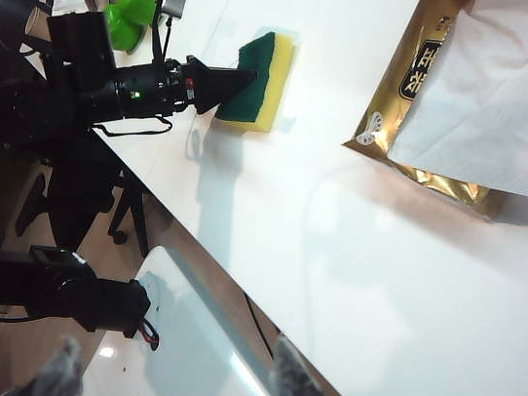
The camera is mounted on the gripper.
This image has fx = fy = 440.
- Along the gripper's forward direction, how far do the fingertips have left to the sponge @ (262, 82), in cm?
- 39.6 cm
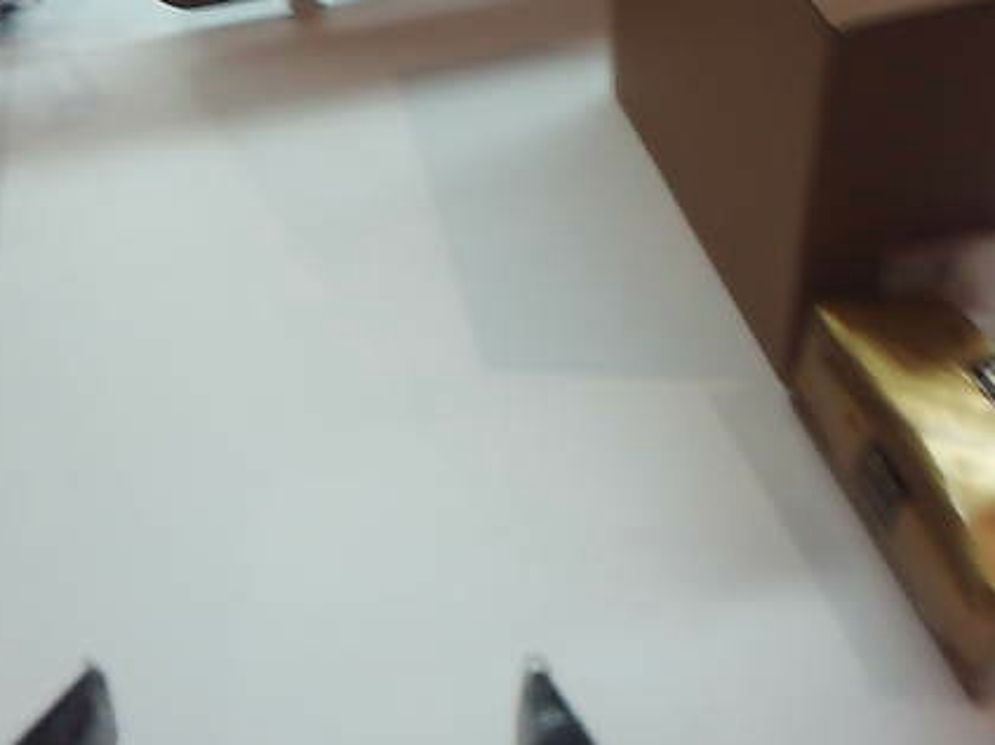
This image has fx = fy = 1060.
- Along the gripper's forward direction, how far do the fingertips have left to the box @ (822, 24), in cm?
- 28.7 cm
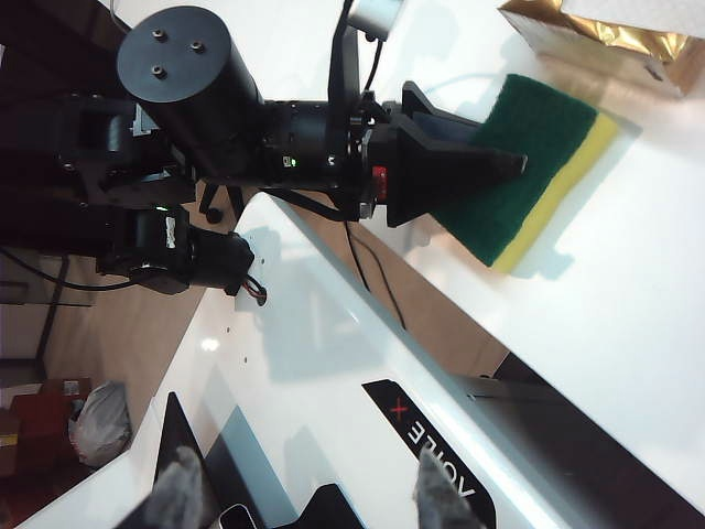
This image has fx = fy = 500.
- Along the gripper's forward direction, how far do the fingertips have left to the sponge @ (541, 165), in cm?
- 20.8 cm
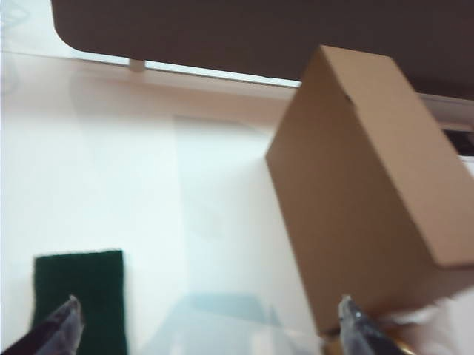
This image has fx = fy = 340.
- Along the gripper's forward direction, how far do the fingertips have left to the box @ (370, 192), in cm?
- 16.6 cm
